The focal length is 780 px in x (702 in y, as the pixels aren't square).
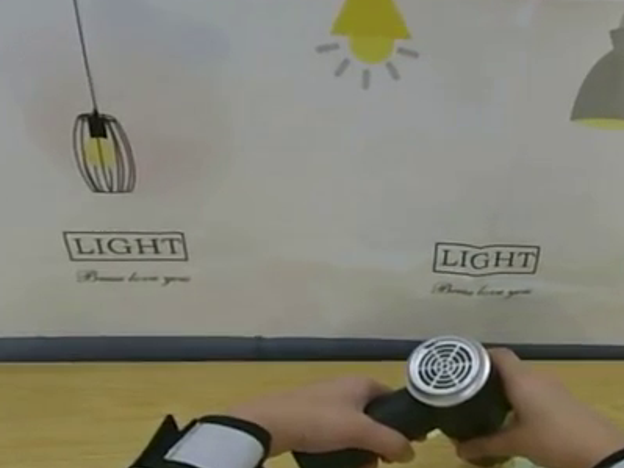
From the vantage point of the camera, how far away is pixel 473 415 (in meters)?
0.51

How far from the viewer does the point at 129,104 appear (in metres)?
0.60

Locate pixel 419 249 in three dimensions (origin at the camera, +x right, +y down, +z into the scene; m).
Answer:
(0.089, 0.014, 0.648)

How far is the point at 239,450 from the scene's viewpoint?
0.41 m

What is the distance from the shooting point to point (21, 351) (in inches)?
28.59

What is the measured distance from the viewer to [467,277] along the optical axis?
0.66 metres

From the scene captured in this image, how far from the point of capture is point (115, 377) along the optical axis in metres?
0.72

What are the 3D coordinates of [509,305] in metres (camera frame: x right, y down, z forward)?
(0.174, 0.070, 0.676)

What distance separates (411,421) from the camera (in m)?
0.49

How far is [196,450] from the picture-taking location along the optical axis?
407 mm

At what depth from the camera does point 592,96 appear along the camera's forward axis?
0.57m

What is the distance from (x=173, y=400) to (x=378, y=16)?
39.5 cm

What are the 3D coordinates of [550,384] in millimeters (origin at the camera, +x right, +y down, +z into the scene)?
(146, 103, 464)
